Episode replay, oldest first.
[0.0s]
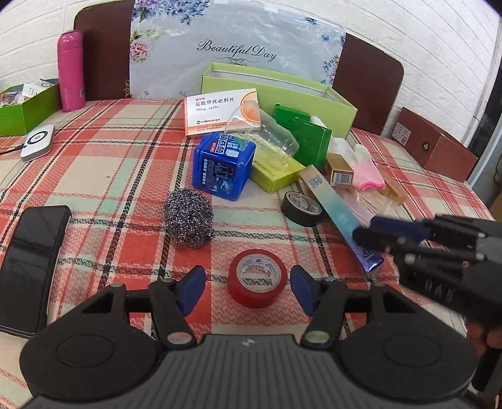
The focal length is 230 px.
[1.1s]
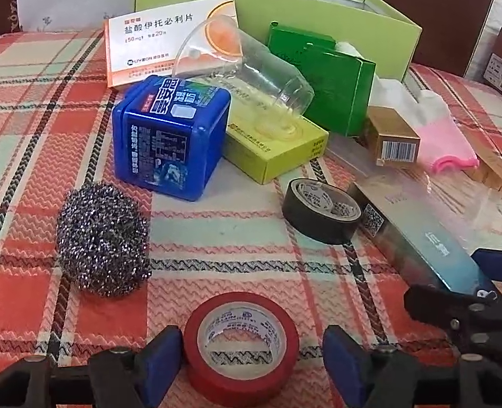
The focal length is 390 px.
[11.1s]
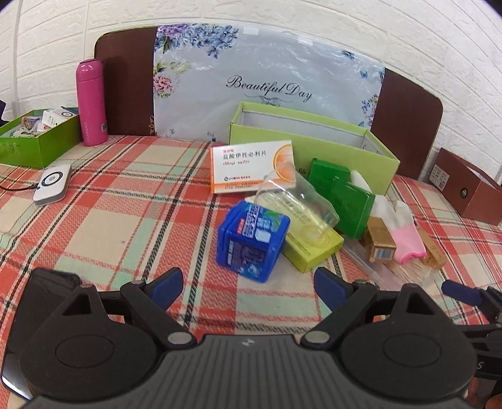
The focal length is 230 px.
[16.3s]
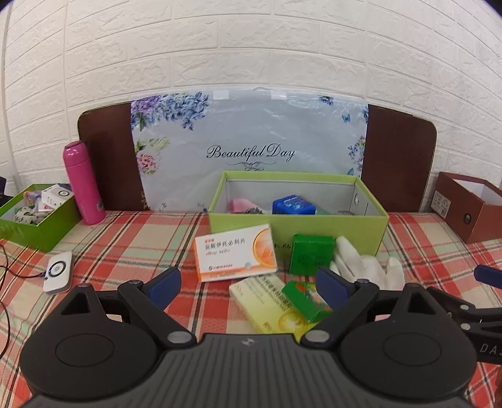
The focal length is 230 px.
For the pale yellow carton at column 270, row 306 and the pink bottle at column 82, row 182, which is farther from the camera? pink bottle
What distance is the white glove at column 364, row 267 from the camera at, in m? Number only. 0.307
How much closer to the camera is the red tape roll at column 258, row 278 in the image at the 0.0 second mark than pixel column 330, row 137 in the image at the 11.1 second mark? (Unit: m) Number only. 0.259
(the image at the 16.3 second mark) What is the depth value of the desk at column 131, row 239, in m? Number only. 0.413
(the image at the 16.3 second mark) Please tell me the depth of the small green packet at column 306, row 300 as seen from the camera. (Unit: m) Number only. 0.246
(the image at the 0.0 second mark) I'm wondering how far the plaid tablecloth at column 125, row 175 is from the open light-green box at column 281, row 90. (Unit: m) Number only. 0.267
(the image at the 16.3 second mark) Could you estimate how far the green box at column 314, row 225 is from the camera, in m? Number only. 0.323
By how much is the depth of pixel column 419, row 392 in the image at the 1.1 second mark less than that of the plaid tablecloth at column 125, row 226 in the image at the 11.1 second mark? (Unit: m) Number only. 0.167
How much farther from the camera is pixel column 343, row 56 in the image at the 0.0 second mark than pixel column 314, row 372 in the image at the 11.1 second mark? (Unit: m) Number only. 0.386
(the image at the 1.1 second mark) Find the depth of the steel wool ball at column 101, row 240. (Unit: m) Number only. 0.147
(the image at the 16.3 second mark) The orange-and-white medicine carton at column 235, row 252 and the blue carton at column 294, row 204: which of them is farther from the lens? blue carton
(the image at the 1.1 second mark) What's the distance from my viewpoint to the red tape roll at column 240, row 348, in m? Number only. 0.152
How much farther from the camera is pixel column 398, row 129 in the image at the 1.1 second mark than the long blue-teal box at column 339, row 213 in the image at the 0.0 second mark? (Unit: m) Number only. 0.042
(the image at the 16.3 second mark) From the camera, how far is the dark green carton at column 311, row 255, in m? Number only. 0.322
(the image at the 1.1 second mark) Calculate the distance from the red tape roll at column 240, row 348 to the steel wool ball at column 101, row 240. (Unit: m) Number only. 0.071
